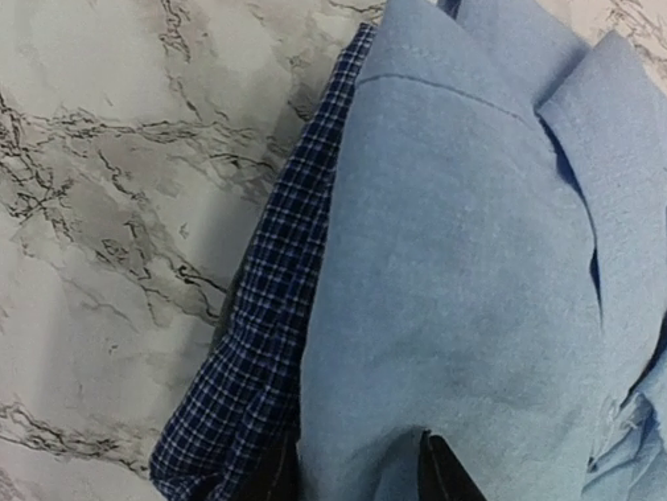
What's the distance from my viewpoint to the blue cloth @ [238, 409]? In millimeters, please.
134 mm.
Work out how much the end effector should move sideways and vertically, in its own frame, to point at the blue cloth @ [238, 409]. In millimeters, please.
Left by 39 mm; down by 23 mm.
